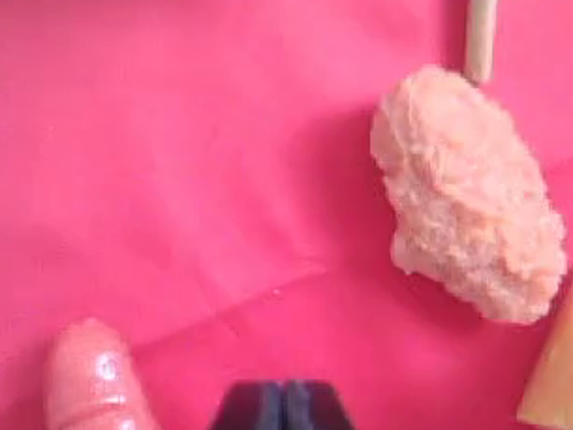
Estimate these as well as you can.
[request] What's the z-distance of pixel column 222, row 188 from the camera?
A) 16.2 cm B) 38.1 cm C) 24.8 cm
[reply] C
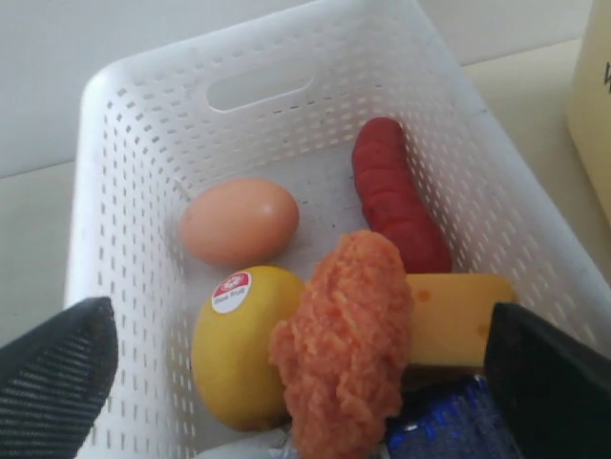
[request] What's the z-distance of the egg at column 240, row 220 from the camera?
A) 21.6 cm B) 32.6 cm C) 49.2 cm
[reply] A
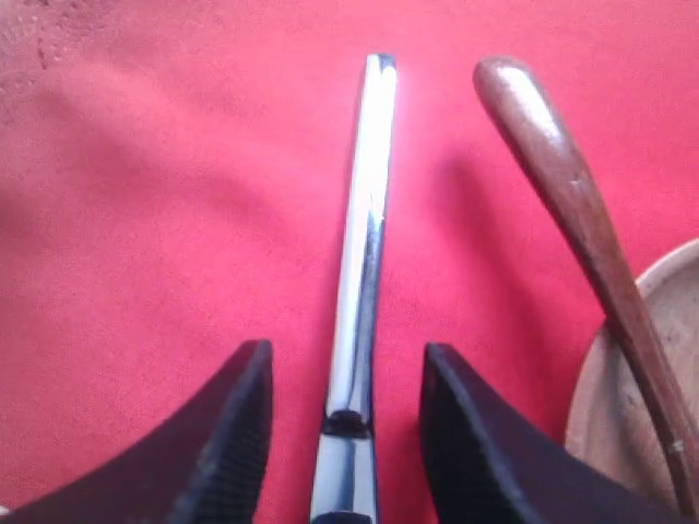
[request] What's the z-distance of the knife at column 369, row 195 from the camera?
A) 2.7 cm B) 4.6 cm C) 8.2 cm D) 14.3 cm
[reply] D
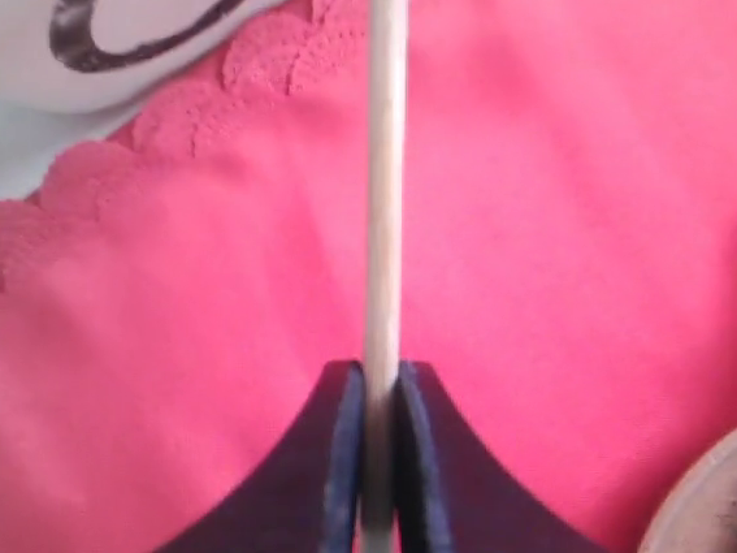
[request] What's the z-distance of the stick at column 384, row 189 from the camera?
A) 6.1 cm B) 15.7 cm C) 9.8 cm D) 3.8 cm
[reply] C
